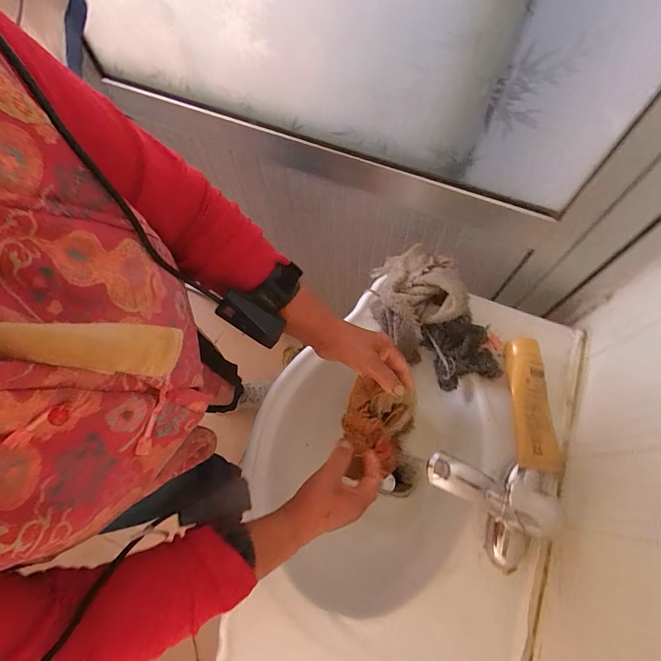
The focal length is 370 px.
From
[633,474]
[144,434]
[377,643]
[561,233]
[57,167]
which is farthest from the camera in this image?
[561,233]

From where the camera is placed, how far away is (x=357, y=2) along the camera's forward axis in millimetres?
382

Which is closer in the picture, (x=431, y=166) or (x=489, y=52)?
(x=489, y=52)

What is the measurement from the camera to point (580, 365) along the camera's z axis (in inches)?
22.10

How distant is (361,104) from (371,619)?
2.135ft

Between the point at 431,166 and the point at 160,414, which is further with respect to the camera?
the point at 431,166

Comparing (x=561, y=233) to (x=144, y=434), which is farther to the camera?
(x=561, y=233)

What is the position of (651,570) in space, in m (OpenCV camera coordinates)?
(0.276, 0.206, 0.317)

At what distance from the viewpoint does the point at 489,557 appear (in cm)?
46.5

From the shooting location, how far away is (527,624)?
0.432 metres

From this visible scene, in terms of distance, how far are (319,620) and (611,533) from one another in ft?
1.108

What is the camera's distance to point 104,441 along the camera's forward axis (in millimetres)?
249

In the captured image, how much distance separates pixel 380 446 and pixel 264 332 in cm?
21.3

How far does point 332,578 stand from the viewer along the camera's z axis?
1.617 feet

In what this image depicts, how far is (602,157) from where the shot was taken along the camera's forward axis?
41.8 cm

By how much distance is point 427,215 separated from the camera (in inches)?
23.27

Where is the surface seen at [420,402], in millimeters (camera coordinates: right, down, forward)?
(164, 130, 670)

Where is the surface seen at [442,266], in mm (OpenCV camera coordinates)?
(180, -102, 594)

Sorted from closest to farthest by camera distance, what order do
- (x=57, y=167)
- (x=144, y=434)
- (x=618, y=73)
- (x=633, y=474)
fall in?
1. (x=57, y=167)
2. (x=144, y=434)
3. (x=618, y=73)
4. (x=633, y=474)

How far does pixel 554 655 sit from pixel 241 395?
0.987 metres

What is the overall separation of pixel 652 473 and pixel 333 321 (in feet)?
1.139

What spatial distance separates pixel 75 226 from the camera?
227 millimetres

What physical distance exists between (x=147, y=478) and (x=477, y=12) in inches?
20.25
